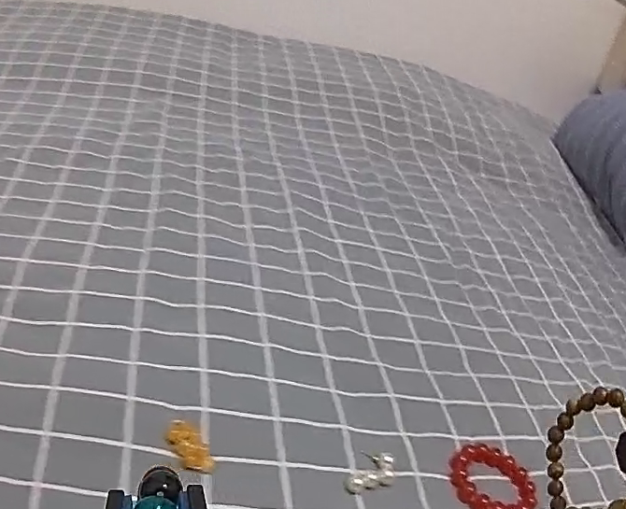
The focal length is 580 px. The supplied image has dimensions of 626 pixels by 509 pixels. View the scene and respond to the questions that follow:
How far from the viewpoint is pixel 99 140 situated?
664 millimetres

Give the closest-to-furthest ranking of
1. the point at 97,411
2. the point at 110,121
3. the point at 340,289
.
the point at 97,411, the point at 340,289, the point at 110,121

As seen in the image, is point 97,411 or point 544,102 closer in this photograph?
point 97,411

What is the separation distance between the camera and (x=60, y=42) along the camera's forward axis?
847 millimetres

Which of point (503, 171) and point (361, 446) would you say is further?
point (503, 171)

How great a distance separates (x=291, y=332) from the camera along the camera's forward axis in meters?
0.465

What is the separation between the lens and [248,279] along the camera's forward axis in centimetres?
50.9

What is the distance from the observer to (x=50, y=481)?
0.907 feet

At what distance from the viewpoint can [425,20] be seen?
113.9 cm

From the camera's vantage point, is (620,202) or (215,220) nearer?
(215,220)

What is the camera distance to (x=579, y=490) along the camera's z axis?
1.381 feet

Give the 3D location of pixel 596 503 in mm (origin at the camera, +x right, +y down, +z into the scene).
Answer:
(253, 186, 413)

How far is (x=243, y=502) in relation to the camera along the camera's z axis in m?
0.313

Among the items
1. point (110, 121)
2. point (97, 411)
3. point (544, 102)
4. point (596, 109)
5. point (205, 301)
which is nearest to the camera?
point (97, 411)

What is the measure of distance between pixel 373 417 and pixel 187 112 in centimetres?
54.9

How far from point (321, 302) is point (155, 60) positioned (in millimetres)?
571

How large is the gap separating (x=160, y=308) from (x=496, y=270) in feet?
1.477

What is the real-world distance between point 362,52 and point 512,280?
0.623 meters

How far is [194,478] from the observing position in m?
0.317

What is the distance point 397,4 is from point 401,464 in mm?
995

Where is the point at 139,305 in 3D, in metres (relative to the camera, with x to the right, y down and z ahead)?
(-0.134, 0.039, 0.433)

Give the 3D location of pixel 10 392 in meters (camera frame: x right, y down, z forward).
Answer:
(-0.188, 0.084, 0.317)

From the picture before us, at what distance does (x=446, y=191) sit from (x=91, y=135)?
50.5 cm
